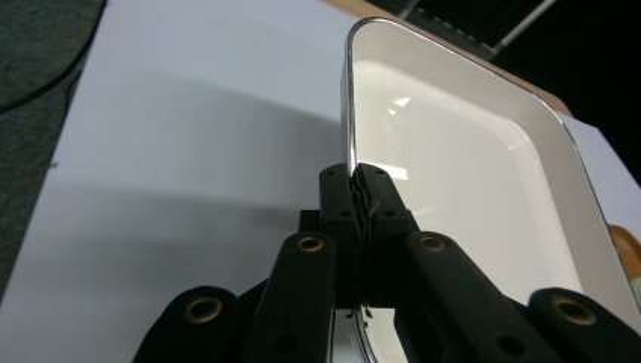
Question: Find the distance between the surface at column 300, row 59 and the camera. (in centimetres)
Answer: 28.0 cm

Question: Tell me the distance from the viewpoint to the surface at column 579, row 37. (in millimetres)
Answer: 1196 mm

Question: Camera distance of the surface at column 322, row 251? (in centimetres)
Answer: 7.0 cm

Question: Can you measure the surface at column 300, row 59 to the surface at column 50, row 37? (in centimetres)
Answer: 92.2 cm

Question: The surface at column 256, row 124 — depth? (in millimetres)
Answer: 219 mm

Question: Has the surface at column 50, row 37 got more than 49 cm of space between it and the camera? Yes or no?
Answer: yes

